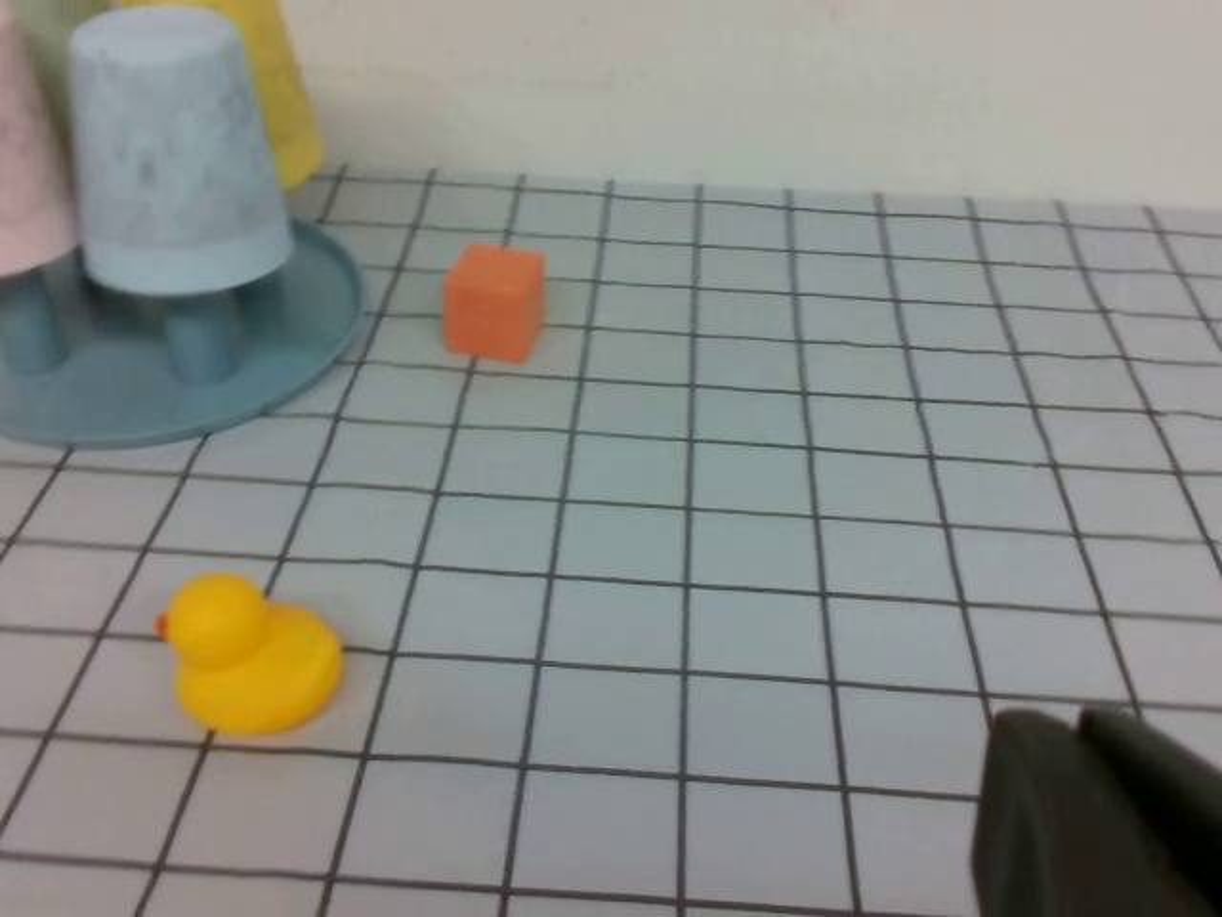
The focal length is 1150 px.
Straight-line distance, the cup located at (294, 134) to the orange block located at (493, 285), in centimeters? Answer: 10.0 centimeters.
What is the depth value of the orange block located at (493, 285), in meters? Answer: 0.471 meters.
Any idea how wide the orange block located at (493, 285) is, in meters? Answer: 0.043 meters.
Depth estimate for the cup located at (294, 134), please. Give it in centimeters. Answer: 46.8 centimeters.
